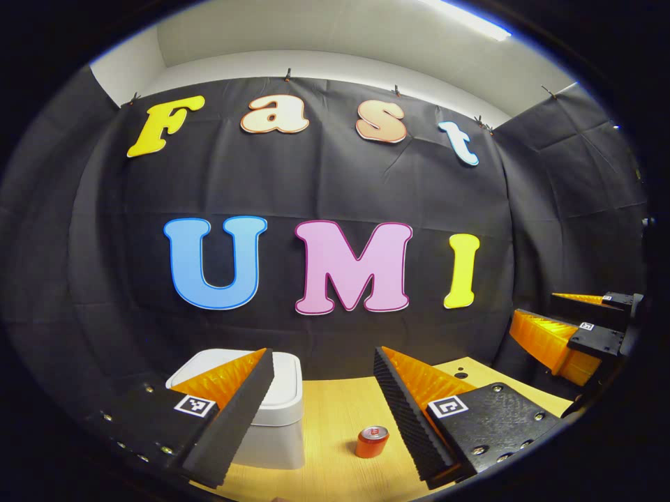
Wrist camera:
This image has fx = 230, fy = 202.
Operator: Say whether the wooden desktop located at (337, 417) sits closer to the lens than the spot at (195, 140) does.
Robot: Yep
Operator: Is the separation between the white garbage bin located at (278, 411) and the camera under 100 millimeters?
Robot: Nope
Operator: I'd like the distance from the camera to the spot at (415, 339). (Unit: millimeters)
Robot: Close to 682 millimeters.
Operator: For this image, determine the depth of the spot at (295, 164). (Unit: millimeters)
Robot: 643 millimeters.
